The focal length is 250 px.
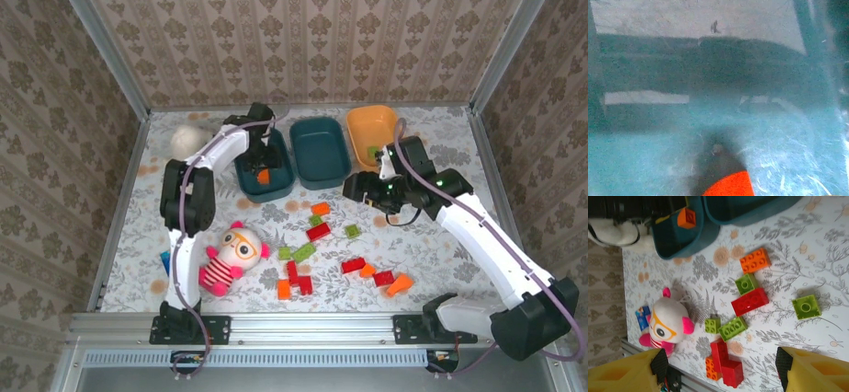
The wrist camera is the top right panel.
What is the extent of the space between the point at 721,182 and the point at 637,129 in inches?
1.91

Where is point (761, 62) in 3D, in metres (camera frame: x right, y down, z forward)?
(0.020, -0.017, 0.119)

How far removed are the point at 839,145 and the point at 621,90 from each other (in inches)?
4.39

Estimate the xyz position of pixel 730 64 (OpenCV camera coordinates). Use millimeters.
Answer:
(6, -16, 119)

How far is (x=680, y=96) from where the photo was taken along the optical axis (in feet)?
0.40

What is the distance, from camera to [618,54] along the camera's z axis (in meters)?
0.12

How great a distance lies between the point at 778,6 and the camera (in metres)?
0.12

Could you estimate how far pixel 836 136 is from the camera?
0.12m

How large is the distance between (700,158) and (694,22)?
2.56 inches

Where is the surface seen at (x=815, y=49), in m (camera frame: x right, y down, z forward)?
(0.046, -0.023, 0.116)

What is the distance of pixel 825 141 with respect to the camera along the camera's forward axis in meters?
0.12

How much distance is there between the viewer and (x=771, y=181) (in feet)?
0.42

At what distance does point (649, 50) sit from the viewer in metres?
0.12

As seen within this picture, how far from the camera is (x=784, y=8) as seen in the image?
115 mm

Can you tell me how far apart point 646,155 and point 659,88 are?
34mm

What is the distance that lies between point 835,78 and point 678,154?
85mm

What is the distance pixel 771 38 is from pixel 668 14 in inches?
1.86

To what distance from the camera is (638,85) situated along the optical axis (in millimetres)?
120
